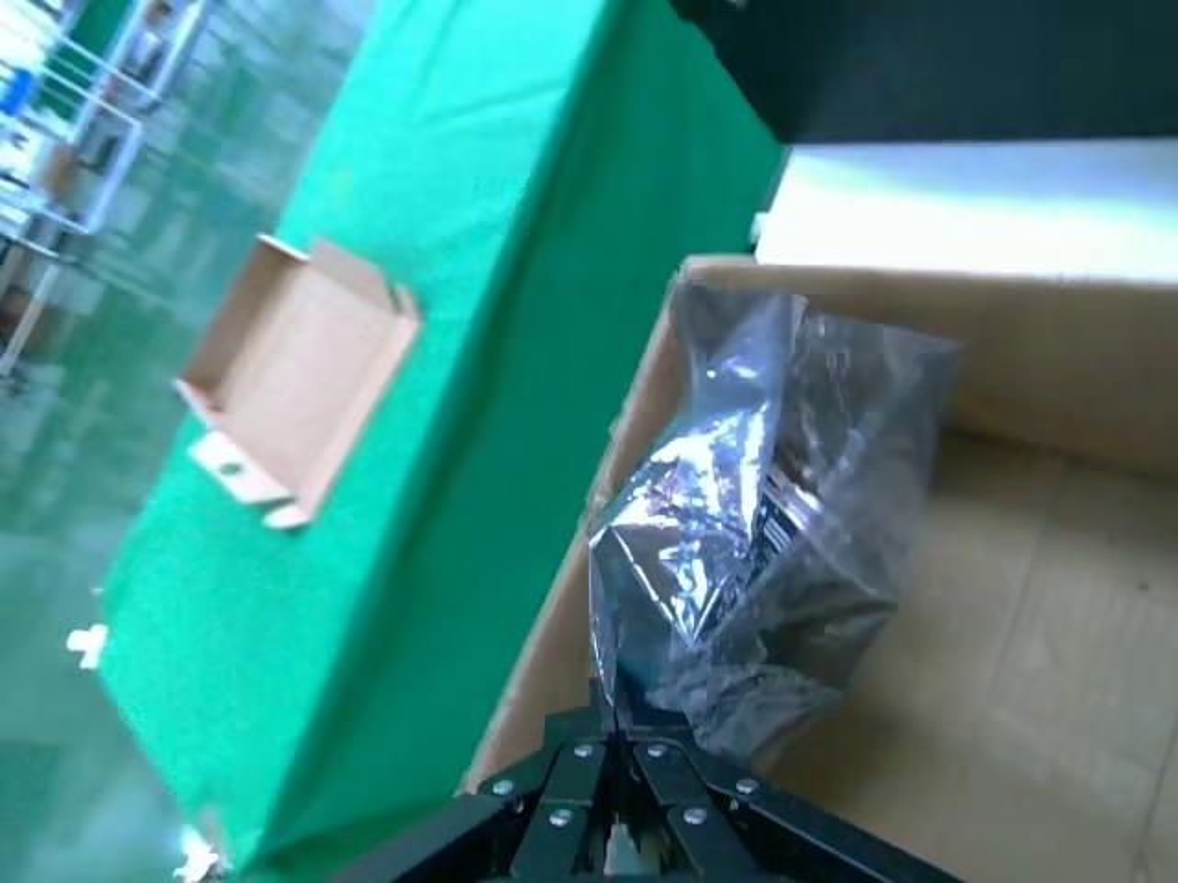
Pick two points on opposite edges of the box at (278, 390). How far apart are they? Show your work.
Real span: about 29.4 cm
Endpoints: (225, 486), (354, 257)
Apparent span = sqrt((354 - 225)^2 + (486 - 257)^2) = 263 px
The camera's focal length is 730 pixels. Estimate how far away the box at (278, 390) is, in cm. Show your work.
Depth = focal length * real span / apparent span = 730 * 29.4 / 263 = 81.6 cm
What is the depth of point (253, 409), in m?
0.865
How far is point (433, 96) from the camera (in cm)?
92.3
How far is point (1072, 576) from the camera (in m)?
0.311
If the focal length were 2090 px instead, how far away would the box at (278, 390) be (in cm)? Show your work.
Depth = focal length * real span / apparent span = 2090 * 29.4 / 263 = 233.6 cm
